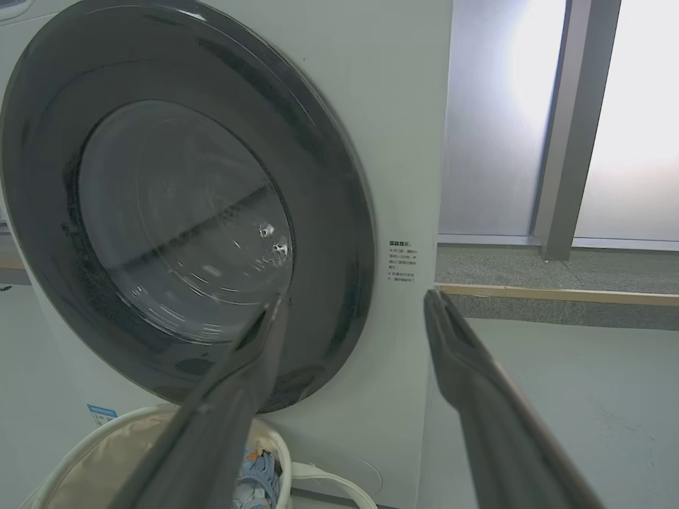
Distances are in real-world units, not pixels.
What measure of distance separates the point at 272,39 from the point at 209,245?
0.269 m

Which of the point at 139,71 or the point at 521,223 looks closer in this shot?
the point at 139,71

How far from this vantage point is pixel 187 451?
6.2cm

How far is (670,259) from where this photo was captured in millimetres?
1111

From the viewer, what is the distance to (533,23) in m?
1.045

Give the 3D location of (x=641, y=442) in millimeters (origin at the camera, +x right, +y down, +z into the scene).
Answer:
(593, 372, 635)

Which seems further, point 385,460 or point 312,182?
point 385,460

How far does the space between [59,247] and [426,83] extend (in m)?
0.507

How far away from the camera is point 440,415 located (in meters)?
0.724

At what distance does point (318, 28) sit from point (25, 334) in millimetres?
1390

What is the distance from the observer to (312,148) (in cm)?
31.5

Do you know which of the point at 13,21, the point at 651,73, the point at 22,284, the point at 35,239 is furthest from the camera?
the point at 22,284

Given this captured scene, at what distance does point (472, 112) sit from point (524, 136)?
0.197 metres

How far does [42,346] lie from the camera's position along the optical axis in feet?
3.526

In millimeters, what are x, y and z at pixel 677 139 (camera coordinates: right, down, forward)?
(1086, -371, 1030)

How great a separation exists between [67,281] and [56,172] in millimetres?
150

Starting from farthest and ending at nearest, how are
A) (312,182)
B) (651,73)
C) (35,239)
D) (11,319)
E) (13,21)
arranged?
(11,319)
(651,73)
(35,239)
(13,21)
(312,182)

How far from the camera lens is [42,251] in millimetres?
472

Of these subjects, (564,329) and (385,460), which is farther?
(564,329)

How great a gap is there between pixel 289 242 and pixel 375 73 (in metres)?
0.197

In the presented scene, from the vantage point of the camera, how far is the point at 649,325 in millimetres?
952

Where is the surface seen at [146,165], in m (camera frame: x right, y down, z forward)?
(-0.242, -0.112, 0.440)

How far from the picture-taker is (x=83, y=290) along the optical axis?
1.608ft
